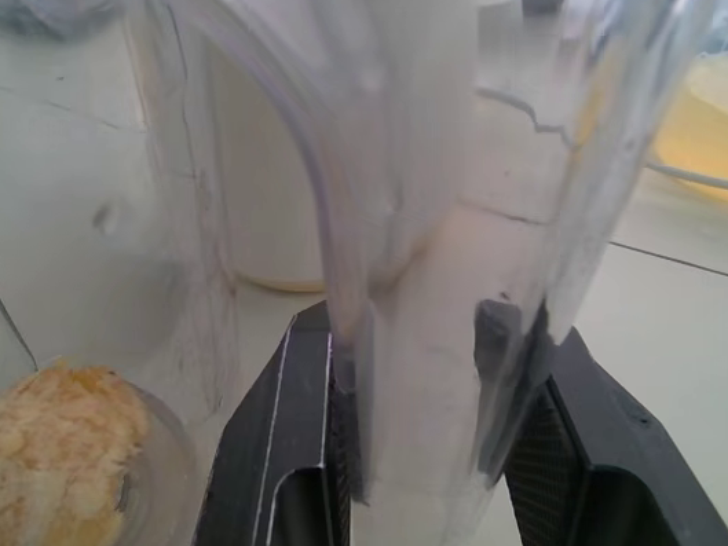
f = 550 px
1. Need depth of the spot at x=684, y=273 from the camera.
9.7 inches
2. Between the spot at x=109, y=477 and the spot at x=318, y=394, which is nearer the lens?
The spot at x=318, y=394
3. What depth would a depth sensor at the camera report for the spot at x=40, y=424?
5.0 inches
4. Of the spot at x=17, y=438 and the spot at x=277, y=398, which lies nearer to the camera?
The spot at x=277, y=398
